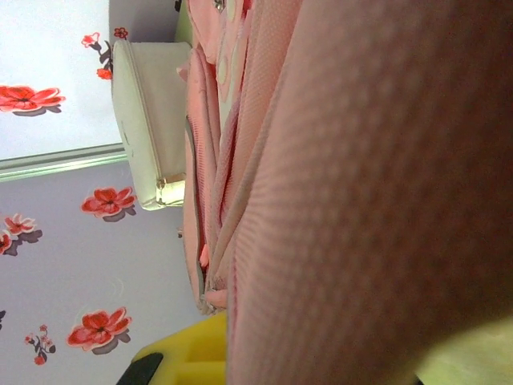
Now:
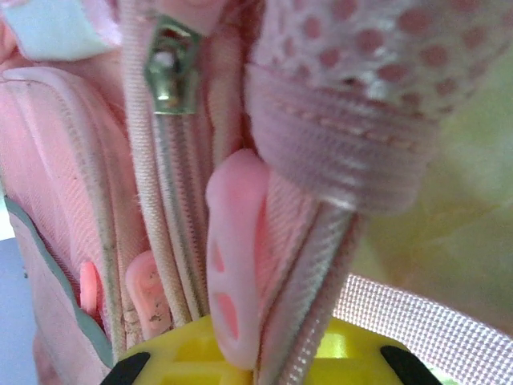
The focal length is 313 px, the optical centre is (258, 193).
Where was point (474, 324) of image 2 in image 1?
out of view
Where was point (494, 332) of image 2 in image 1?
out of view
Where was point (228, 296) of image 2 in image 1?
moved
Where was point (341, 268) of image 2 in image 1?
moved
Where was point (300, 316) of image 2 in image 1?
moved
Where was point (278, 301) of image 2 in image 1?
moved
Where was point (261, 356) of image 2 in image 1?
moved
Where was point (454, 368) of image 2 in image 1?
out of view
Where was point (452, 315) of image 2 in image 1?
out of view
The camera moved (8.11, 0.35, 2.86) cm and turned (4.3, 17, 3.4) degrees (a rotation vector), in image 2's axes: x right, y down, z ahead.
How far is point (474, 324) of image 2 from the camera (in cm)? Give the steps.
Same point in image 1: out of view, so can't triangulate
Depth ≈ 8.2 cm
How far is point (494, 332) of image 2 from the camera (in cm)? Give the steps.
Same point in image 1: out of view, so can't triangulate
Depth ≈ 8.0 cm
